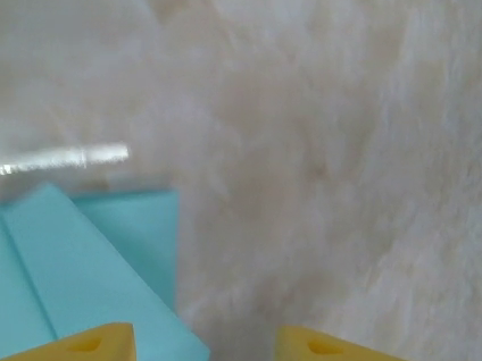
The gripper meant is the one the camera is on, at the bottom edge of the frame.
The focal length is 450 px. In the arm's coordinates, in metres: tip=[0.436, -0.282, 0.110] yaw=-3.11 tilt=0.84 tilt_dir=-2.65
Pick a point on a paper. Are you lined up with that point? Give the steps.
Paper: pixel (74, 269)
Where the gripper would land if it went straight down: (26, 256)
Error right in the image ≈ 0.018 m
Error up in the image ≈ -0.008 m
Image right, in the arm's axes = (cos(yaw), sin(yaw)) = (cos(-3.11), sin(-3.11)) = (-1.000, -0.032)
Image up, in the arm's axes = (-sin(yaw), cos(yaw)) = (0.032, -1.000)
Move = error right × image right + error up × image up = 0.018 × (-1.000, -0.032) + (-0.008) × (0.032, -1.000) = (-0.018, 0.007) m
New position = tip + move = (0.436, -0.282) + (-0.018, 0.007) = (0.418, -0.275) m
Distance to move = √((-0.018)² + 0.007²) = 0.019 m
Lined up (within 0.02 m)? 0.019 < 0.02, so yes
